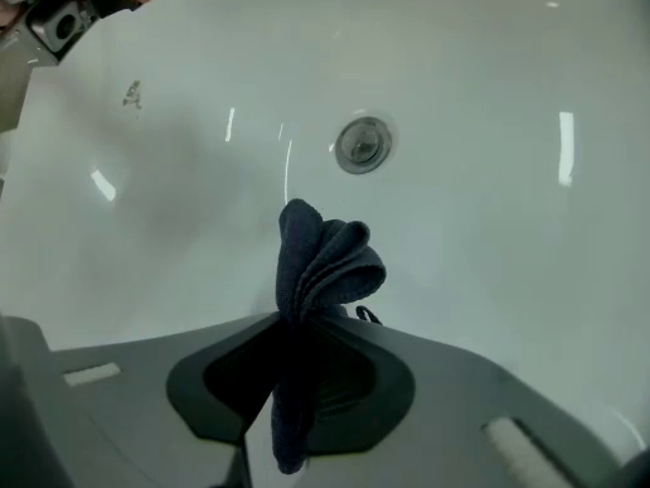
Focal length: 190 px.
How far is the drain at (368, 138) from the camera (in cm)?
21.2
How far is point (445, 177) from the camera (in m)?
0.146
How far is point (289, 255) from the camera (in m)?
0.110
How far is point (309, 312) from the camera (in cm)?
9.7
